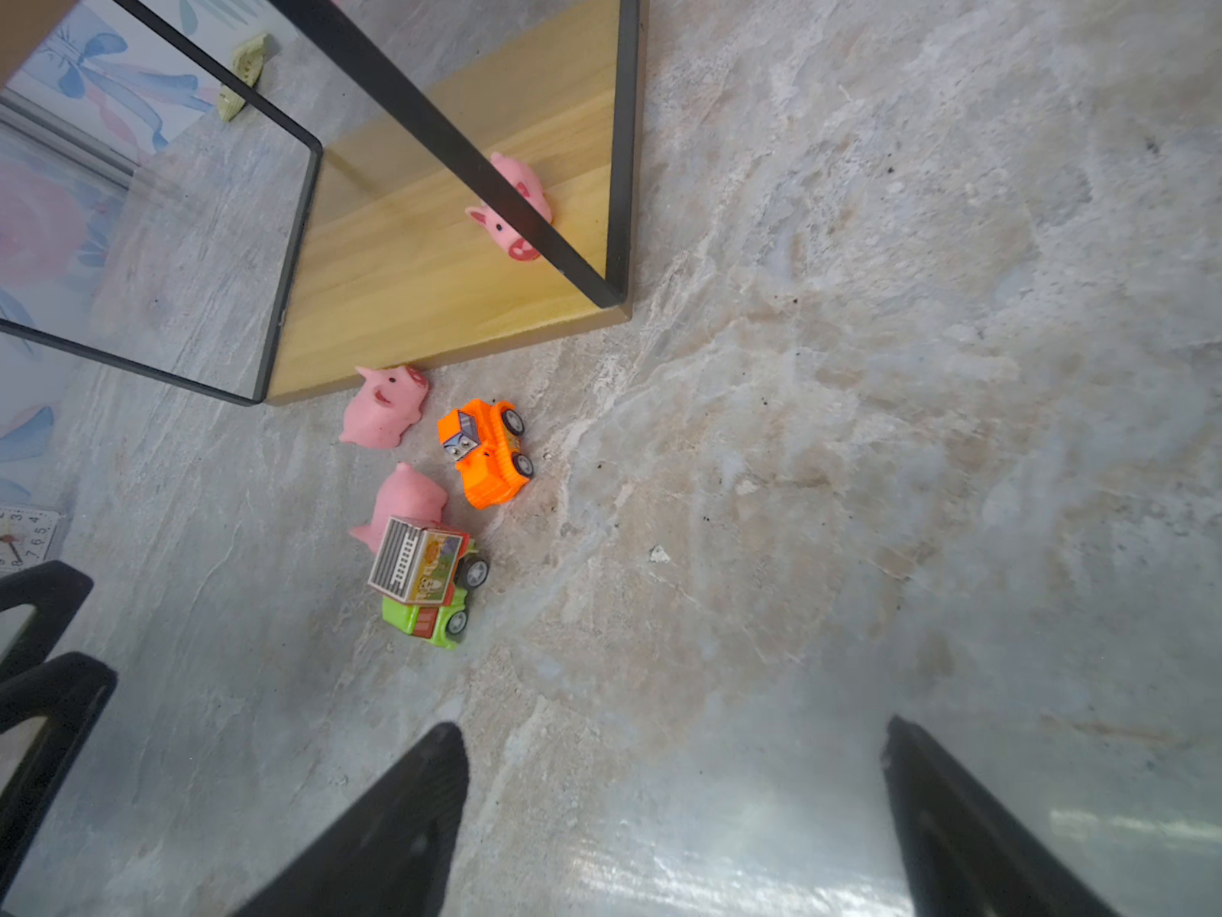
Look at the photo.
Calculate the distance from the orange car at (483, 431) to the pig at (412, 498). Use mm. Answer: roughly 49 millimeters
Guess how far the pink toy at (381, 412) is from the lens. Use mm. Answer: roughly 269 millimeters
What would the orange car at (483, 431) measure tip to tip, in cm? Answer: roughly 4.7 centimeters
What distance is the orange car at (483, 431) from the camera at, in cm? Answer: roughly 23.1 centimeters
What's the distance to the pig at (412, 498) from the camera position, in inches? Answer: roughly 9.6 inches
